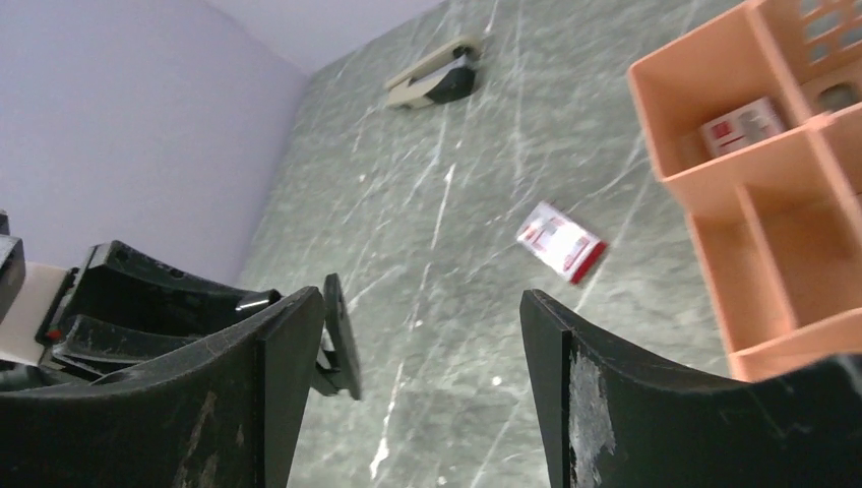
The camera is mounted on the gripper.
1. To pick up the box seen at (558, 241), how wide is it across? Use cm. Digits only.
3.8
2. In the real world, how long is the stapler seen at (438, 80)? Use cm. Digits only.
12.6
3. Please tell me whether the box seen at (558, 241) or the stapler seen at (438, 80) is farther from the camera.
stapler
